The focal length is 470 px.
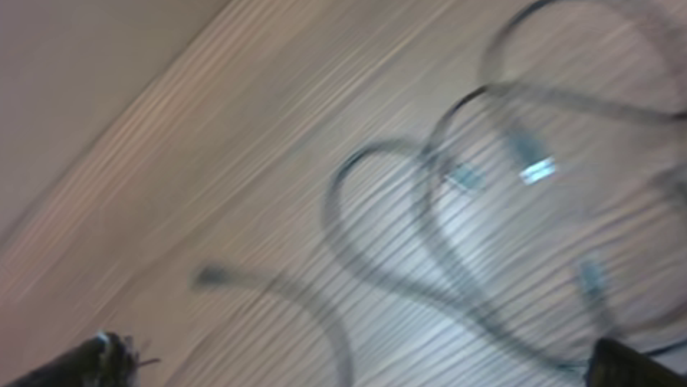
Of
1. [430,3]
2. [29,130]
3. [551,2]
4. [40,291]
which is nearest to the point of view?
[551,2]

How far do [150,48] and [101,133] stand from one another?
0.121 metres

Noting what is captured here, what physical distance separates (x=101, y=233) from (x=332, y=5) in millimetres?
347

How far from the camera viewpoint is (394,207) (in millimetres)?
403

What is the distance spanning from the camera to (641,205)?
334mm

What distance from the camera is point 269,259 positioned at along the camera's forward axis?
44.4 cm

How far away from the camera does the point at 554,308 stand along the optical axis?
0.351 m

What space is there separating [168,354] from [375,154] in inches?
11.40

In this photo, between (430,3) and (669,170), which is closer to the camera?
(669,170)

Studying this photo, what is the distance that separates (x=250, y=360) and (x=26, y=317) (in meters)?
0.298

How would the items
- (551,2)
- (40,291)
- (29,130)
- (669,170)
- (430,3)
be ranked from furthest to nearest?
(40,291)
(29,130)
(430,3)
(551,2)
(669,170)

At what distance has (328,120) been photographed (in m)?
0.433

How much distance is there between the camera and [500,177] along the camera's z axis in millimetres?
373

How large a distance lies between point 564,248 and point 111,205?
0.455 metres

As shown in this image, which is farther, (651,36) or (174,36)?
(174,36)

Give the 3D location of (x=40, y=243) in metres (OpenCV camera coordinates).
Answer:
(-0.348, 0.058, 0.552)

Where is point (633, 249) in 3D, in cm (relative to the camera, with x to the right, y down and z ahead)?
(21.5, 4.2, 33.4)

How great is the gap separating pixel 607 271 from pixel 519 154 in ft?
0.360

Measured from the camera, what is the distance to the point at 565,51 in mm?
362

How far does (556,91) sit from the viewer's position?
36.2 centimetres

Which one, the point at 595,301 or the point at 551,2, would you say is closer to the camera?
the point at 595,301

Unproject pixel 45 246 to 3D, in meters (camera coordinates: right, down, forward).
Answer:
(-0.342, 0.061, 0.550)

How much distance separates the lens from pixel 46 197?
1.820ft
